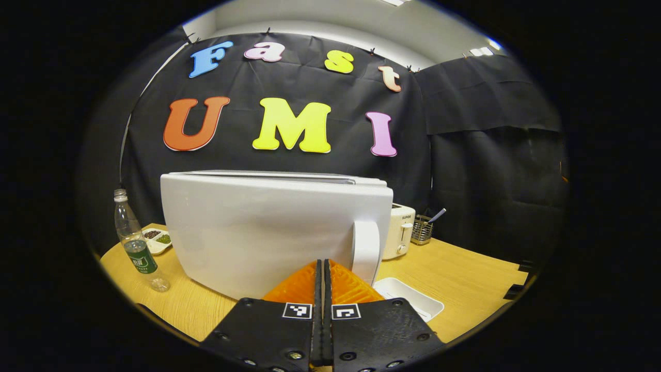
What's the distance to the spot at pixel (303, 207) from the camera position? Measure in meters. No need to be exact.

The spot at pixel (303, 207) sits about 0.14 meters away.

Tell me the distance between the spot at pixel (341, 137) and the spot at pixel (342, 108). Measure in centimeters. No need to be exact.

About 19 centimeters apart.

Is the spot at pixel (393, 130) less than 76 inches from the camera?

yes

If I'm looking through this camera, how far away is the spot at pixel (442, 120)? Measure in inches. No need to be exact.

Somewhere near 32 inches.

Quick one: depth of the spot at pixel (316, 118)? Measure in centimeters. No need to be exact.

70 centimeters or so.

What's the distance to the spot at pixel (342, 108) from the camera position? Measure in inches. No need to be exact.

29 inches or so.

